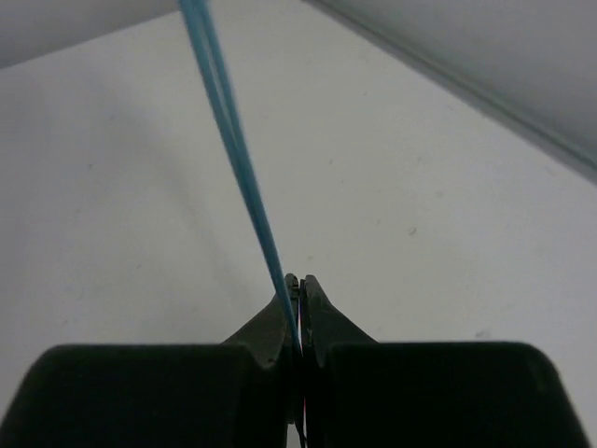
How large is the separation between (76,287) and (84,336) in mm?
42

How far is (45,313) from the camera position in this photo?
0.258 meters

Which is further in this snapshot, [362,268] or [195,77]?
[195,77]

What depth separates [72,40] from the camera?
55.4 centimetres

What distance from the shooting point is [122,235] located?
295 millimetres

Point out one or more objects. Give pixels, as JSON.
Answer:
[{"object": "thin blue cable", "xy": [233, 131]}]

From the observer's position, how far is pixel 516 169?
318mm

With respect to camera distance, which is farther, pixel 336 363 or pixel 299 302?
pixel 299 302

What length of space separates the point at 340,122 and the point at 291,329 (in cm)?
30.7

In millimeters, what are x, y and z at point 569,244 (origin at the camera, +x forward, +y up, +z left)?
(272, -12, -207)

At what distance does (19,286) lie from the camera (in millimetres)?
272

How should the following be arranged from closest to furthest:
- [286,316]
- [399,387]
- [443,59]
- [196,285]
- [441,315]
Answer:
[399,387] → [286,316] → [441,315] → [196,285] → [443,59]

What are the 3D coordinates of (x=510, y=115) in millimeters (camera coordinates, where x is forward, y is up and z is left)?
(382, 121, -228)

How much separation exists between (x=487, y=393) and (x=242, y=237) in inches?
10.46

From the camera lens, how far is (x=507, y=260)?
266 mm

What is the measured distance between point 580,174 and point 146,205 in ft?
1.249

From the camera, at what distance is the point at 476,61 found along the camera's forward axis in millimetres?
421

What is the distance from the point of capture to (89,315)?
25.6 centimetres
